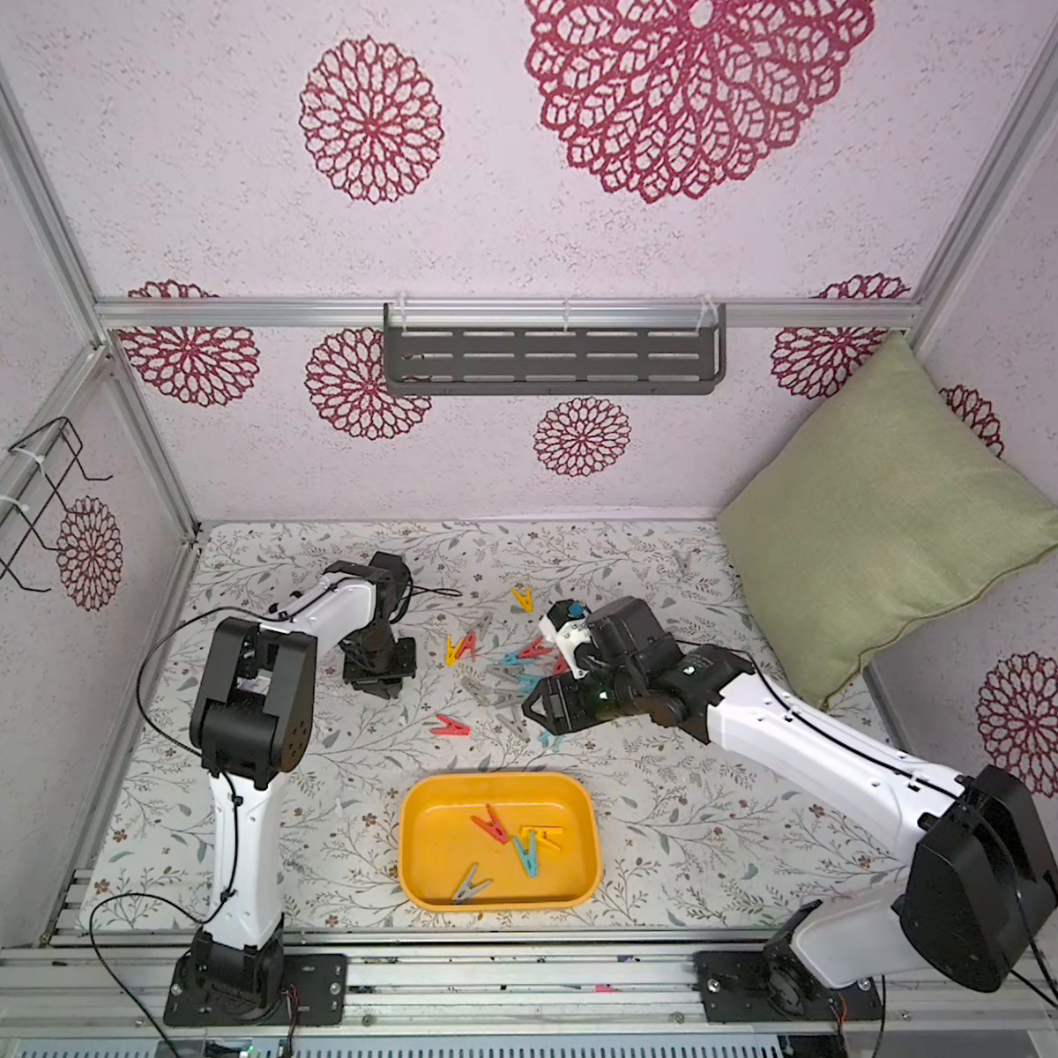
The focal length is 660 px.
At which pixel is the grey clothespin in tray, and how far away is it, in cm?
(469, 890), 81.7 cm
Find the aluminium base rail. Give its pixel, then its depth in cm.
(456, 990), 76.7 cm
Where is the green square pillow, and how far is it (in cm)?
(885, 510), 87.3 cm
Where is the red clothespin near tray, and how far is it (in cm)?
(453, 727), 96.7 cm
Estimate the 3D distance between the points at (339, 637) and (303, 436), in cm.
55.9
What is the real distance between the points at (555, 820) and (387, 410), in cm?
69.7
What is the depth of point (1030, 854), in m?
0.444
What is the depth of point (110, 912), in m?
0.815
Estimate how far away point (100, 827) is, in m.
0.899
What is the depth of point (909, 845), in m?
0.455
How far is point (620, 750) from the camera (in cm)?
95.4
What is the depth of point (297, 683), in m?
0.576
